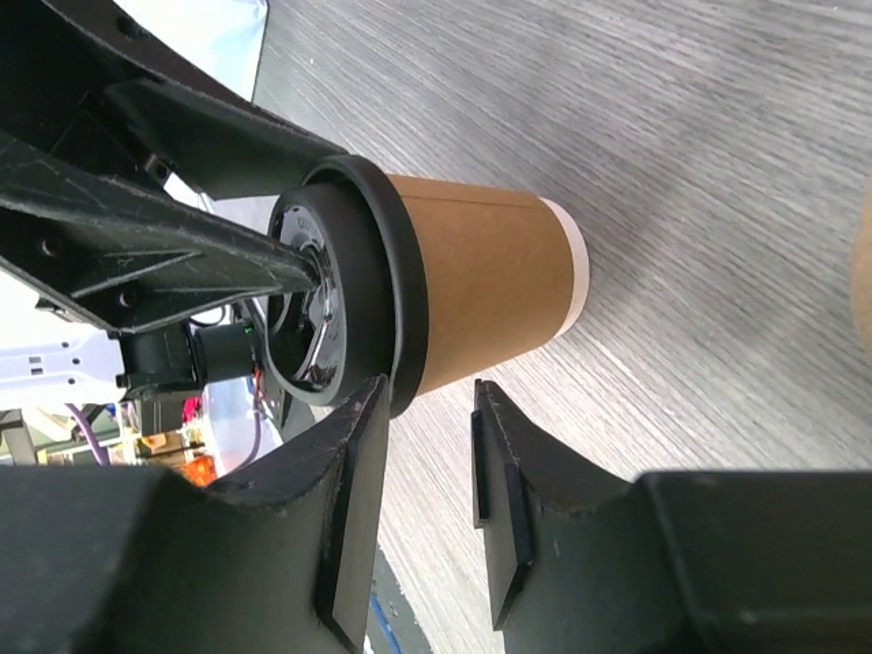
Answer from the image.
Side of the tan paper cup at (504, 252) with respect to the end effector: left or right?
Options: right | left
right
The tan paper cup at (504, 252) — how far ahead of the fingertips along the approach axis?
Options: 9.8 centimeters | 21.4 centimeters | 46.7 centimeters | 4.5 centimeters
4.5 centimeters
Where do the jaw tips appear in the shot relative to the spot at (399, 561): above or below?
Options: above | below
above
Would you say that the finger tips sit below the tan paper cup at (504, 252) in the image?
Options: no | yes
yes
